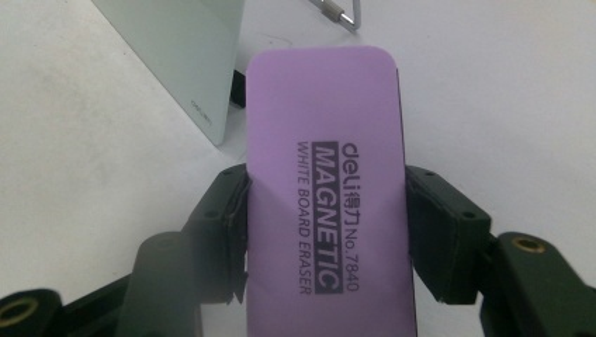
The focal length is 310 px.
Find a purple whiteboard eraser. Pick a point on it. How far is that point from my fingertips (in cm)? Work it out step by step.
Where the fingertips would meet: pixel (321, 186), depth: about 11.2 cm
Purple whiteboard eraser: pixel (329, 291), depth: about 8.0 cm
Ahead = object depth - fingertip depth = 8.0 - 11.2 = -3.2 cm
Right of the fingertips: about 0.0 cm
Down from the fingertips: about 2.6 cm
Total distance = sqrt(ahead^2 + right^2 + down^2) = sqrt((-3.2)^2 + 0.0^2 + 2.6^2) = 4.1 cm
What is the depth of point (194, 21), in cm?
15.3
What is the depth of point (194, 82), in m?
0.178
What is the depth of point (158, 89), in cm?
21.3
